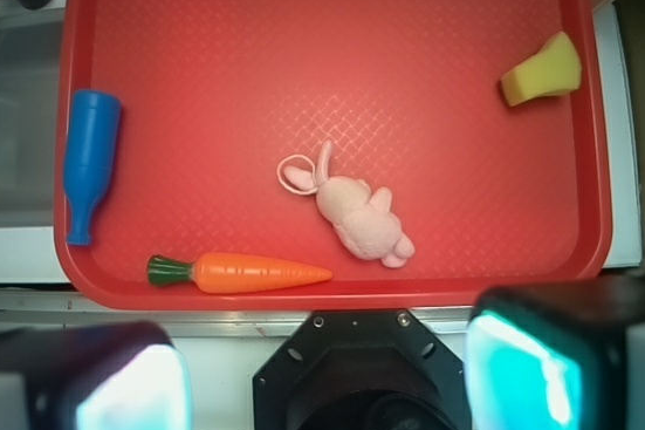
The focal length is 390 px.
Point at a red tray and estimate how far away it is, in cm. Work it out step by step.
Position in the image: (327, 298)
Endpoints: (57, 115), (602, 115)
Size in the image = 602 - 57 = 545 px
Actual size ≈ 40.3 cm
Distance = focal length · actual size / size in the image = 390 · 40.3 / 545 = 28.8 cm
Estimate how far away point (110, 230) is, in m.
0.28
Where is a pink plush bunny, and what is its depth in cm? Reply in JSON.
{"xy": [362, 213], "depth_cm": 24.9}
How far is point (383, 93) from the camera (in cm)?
29.2
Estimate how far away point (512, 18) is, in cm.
29.8
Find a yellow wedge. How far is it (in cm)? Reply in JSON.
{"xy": [543, 72], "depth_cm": 27.4}
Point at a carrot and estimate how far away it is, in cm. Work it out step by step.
Position in the image: (249, 273)
Endpoints: (146, 273), (330, 273)
Size in the image = 330 - 146 = 184 px
Actual size ≈ 12.9 cm
Distance = focal length · actual size / size in the image = 390 · 12.9 / 184 = 27.3 cm
